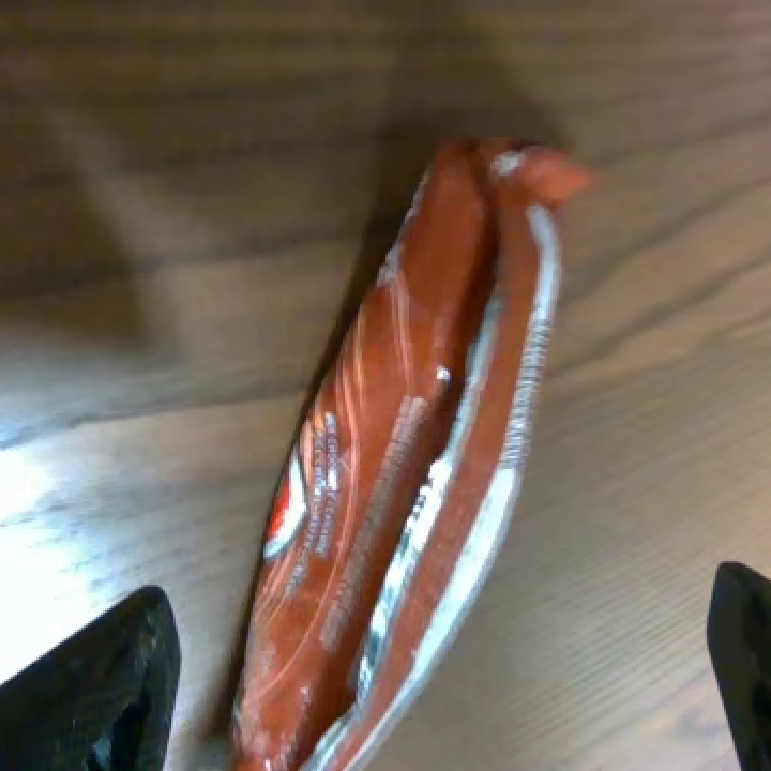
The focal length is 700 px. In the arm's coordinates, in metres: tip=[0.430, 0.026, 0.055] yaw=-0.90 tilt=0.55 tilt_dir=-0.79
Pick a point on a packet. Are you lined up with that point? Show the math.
Packet: pixel (399, 485)
Spot straight below the gripper: (264, 452)
Offset right in the picture ≈ 0.016 m
Offset up in the picture ≈ 0.001 m
Picture right, in the arm's axes = (cos(yaw), sin(yaw)) = (cos(-0.90), sin(-0.90)) = (0.622, -0.783)
Picture up, in the arm's axes = (-sin(yaw), cos(yaw)) = (0.783, 0.622)
Move = offset right × picture right + offset up × picture up = 0.016 × (0.622, -0.783) + 0.001 × (0.783, 0.622) = (0.011, -0.012) m
Target = tip + move = (0.430, 0.026) + (0.011, -0.012) = (0.441, 0.014) m
Length of the move = √(0.011² + (-0.012)²) = 0.016 m
Lined up (within 0.02 m)? 0.016 < 0.02, so yes
